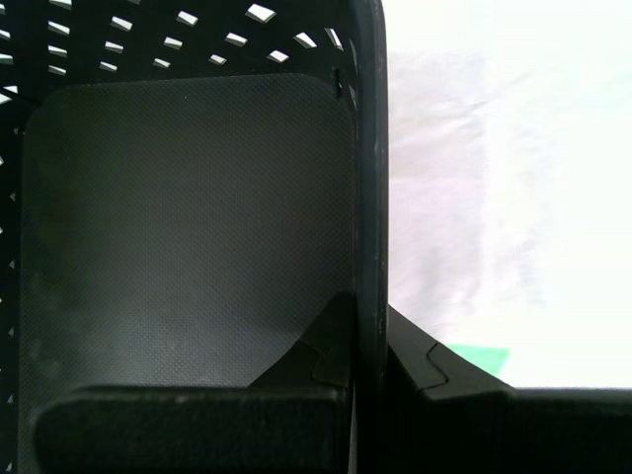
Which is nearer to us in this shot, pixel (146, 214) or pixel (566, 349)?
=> It looks like pixel (146, 214) is nearer.
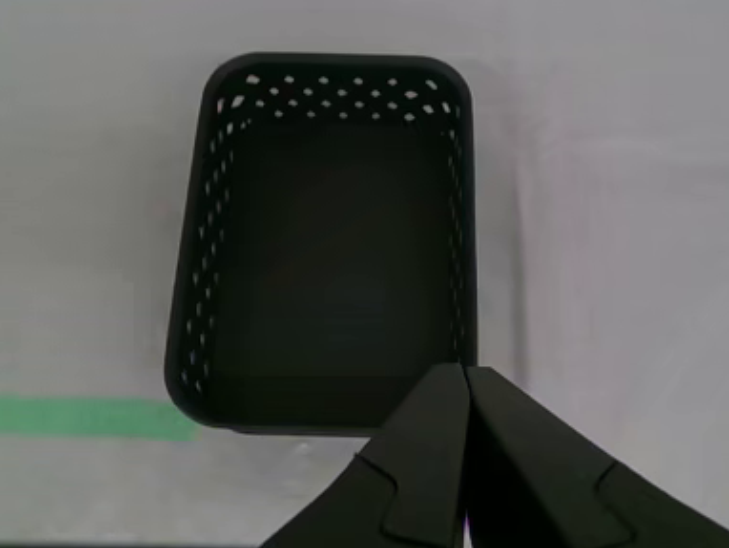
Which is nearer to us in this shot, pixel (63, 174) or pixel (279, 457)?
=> It looks like pixel (279, 457) is nearer.
